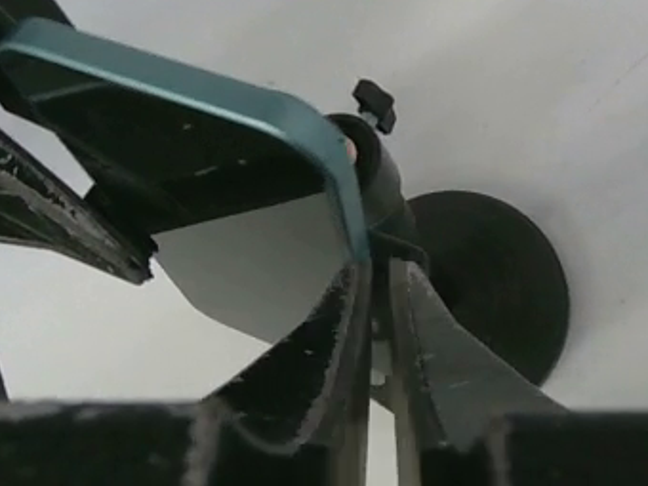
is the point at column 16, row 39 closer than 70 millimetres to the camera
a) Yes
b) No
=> b)
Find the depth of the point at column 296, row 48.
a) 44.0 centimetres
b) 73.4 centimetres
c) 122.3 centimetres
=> a)
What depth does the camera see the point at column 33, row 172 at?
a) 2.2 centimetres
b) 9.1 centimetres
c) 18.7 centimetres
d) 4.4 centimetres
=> c)
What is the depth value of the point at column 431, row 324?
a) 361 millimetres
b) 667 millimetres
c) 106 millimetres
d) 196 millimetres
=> c)
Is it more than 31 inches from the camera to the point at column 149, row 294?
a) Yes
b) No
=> b)
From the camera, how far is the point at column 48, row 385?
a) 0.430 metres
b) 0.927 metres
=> a)
